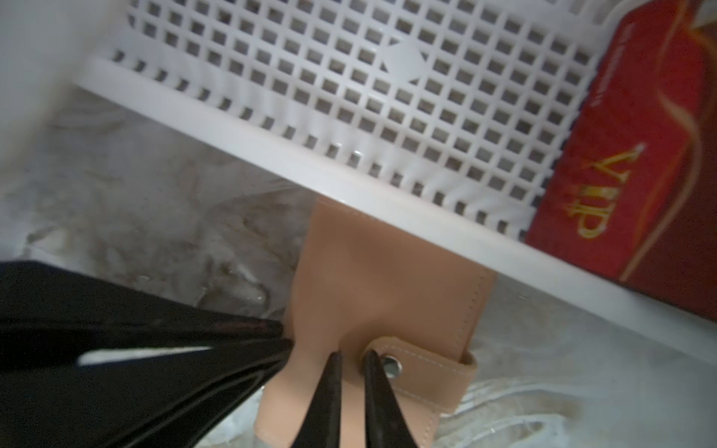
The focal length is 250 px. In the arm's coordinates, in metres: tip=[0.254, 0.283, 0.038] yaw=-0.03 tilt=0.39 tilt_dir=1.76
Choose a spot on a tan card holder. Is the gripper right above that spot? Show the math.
Tan card holder: at (384, 293)
Going straight down, the gripper lands at: (356, 356)
Error right in the image: about 0.010 m
Error up in the image: about 0.024 m
Image right, in the arm's axes = (cos(yaw), sin(yaw)) = (cos(-0.03), sin(-0.03)) = (1.000, -0.030)
Image up, in the arm's axes = (-sin(yaw), cos(yaw)) = (0.030, 1.000)
Move = error right * image right + error up * image up = 0.010 * (1.000, -0.030) + 0.024 * (0.030, 1.000) = (0.011, 0.024) m
Target = tip + move = (0.254, 0.283) + (0.011, 0.024) = (0.265, 0.307) m
Distance to move = sqrt(0.011^2 + 0.024^2) = 0.026 m
Lined up (within 0.02 m)? 0.026 >= 0.02, so no
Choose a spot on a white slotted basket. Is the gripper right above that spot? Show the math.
White slotted basket: at (387, 101)
Going straight down, the gripper lands at: (356, 356)
Error right in the image: about 0.010 m
Error up in the image: about 0.095 m
Image right, in the arm's axes = (cos(yaw), sin(yaw)) = (cos(-0.03), sin(-0.03)) = (1.000, -0.030)
Image up, in the arm's axes = (-sin(yaw), cos(yaw)) = (0.030, 1.000)
Move = error right * image right + error up * image up = 0.010 * (1.000, -0.030) + 0.095 * (0.030, 1.000) = (0.013, 0.095) m
Target = tip + move = (0.254, 0.283) + (0.013, 0.095) = (0.267, 0.378) m
Distance to move = sqrt(0.013^2 + 0.095^2) = 0.096 m
Lined up (within 0.02 m)? 0.096 >= 0.02, so no
